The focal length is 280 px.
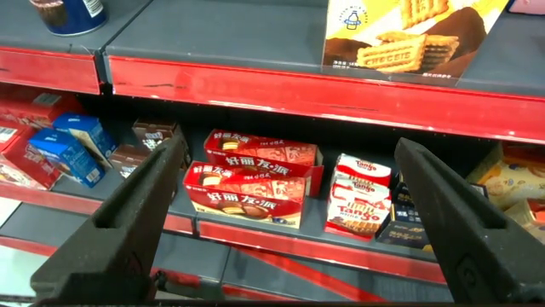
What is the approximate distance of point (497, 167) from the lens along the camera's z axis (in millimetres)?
508

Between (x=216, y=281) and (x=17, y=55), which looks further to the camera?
(x=216, y=281)

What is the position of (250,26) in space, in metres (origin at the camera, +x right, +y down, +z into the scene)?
(-0.023, -0.145, 0.315)

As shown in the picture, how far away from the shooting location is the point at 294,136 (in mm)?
718

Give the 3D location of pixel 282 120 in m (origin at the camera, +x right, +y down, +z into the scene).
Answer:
(0.028, -0.084, 0.709)

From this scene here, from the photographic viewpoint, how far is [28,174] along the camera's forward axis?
63.6 centimetres

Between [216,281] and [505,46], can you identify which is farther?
[216,281]

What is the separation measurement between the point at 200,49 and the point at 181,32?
0.046m

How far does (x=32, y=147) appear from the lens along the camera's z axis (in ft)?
2.074

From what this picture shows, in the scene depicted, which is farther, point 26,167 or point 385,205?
point 26,167

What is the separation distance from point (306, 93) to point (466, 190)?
0.196 m

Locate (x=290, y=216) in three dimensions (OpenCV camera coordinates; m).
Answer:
(0.040, 0.127, 0.565)

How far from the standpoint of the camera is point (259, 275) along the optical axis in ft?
3.026

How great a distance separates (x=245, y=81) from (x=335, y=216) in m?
0.354

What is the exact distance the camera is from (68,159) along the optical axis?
0.613 m

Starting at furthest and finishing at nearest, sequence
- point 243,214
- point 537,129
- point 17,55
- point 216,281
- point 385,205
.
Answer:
point 216,281
point 243,214
point 385,205
point 17,55
point 537,129

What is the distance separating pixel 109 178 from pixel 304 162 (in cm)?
49.9

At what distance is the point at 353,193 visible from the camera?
490mm

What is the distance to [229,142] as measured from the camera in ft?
1.993

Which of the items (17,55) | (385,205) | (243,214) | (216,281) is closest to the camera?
(17,55)

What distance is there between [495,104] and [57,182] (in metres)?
0.879

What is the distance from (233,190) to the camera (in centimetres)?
54.1

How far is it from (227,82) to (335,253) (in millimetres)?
454
